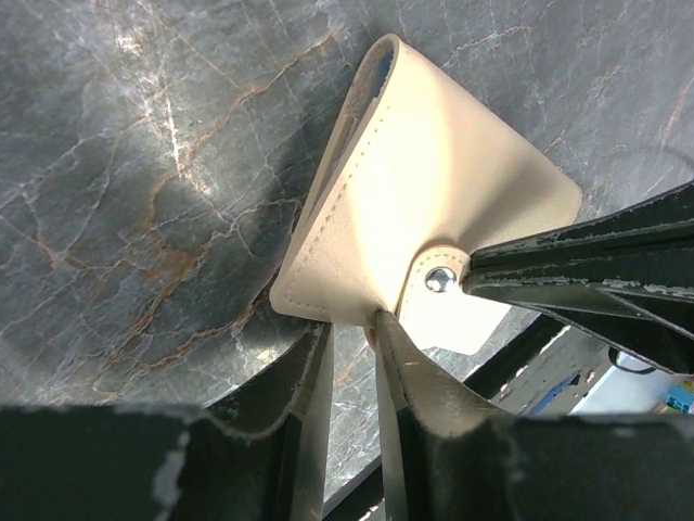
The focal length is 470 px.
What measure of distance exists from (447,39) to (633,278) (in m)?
0.08

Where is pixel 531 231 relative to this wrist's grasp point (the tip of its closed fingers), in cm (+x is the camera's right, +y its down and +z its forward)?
(6.1, -2.9, 1.0)

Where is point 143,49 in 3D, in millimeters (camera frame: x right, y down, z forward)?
(-39, -40, 90)

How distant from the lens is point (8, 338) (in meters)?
0.10

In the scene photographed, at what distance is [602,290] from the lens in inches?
4.72

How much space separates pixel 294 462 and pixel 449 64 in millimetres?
125

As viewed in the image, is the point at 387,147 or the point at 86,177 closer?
the point at 86,177

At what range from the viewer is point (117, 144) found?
94 mm

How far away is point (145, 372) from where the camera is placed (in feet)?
0.39

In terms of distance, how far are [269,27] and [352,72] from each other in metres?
0.03

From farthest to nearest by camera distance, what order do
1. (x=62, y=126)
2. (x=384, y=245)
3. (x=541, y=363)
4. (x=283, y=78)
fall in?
(x=541, y=363) > (x=384, y=245) > (x=283, y=78) > (x=62, y=126)

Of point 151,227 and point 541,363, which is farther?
point 541,363

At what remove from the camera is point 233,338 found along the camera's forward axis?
5.16 inches

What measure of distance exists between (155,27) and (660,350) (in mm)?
166

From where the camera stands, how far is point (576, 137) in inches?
8.18

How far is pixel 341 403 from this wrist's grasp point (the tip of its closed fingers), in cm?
4.3

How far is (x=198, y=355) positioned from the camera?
0.13 m

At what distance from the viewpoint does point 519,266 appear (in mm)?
133

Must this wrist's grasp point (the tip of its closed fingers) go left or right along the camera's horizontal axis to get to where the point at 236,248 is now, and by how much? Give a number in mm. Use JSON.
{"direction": "left", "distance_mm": 30}

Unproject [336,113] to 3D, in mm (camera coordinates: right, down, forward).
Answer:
(-3, -38, 123)

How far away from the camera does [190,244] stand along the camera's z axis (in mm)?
112

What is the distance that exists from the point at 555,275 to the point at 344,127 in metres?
0.07

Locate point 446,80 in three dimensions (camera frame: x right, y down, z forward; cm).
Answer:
(2.5, -4.6, 12.0)

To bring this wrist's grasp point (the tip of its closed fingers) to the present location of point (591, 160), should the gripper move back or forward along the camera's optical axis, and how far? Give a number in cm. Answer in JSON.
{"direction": "forward", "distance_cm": 7.6}

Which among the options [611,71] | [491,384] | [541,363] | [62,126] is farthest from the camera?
[541,363]

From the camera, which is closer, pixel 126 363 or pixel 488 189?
pixel 126 363

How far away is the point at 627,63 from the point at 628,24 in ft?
0.06
